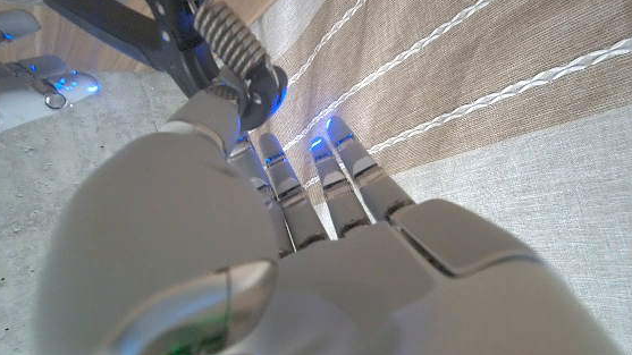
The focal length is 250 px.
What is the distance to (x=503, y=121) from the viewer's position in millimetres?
332

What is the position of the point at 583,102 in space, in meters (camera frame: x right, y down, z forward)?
(0.288, -0.074, 0.282)

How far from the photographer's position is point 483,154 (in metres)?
0.35

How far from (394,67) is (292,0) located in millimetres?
255

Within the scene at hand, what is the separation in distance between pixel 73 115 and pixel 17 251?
0.26 meters

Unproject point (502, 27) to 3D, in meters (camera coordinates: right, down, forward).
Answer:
(0.222, -0.165, 0.310)

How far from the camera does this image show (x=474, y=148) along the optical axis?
359mm

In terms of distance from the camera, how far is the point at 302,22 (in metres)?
0.51

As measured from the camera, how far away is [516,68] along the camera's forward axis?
1.015 feet

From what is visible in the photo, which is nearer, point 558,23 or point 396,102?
point 558,23

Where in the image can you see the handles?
(110, 19)

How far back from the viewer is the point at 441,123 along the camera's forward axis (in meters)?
0.38

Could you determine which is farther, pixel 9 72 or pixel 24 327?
pixel 24 327

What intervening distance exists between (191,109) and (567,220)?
1.376 ft

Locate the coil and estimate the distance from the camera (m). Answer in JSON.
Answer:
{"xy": [228, 34], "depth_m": 0.099}

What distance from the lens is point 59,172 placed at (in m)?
0.51

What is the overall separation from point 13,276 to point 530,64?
34.23 inches

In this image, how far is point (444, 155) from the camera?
389mm
